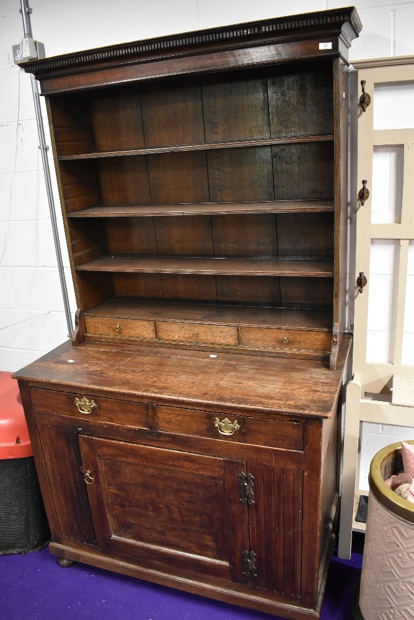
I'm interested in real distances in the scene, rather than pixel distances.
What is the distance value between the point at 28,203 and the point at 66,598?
181cm

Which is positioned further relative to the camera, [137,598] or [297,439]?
[137,598]

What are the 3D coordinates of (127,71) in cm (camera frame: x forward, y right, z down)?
(184, -28, -84)

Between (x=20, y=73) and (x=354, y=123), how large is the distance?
1559 millimetres

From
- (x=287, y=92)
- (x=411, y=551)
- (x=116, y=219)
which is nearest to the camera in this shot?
(x=411, y=551)

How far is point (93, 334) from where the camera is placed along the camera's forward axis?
2.29m

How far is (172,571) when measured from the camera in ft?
6.75

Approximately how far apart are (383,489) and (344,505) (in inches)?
21.5

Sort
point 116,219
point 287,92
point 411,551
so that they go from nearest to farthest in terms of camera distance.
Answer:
point 411,551 → point 287,92 → point 116,219

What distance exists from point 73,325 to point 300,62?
167 cm

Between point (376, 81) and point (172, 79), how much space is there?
0.77 m

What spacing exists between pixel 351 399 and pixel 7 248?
1.91 m

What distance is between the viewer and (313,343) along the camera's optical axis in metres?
1.95

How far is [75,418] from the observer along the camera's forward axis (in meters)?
2.00

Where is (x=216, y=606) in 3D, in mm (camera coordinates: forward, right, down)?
(2031, 38, 1159)

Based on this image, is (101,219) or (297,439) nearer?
(297,439)

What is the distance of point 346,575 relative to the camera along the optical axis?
83.9 inches

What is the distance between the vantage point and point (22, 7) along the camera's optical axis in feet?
7.43

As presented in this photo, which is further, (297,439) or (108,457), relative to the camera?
(108,457)

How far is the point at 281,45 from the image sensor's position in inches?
64.9

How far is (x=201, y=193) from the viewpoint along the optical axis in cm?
216

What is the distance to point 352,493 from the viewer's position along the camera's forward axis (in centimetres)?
210

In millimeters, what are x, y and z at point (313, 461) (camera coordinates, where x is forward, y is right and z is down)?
(1684, 346, 491)
